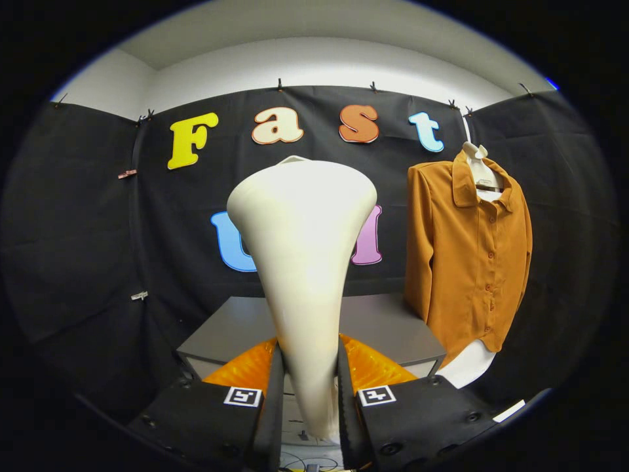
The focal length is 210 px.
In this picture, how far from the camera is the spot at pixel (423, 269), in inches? 17.2 in
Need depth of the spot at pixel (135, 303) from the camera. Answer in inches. 29.2 in
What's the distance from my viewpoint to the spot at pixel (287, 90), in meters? 0.839 m
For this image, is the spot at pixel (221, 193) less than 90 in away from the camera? yes
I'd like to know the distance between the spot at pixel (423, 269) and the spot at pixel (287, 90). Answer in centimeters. 108.0 cm
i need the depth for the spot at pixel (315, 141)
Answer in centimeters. 90.1 cm
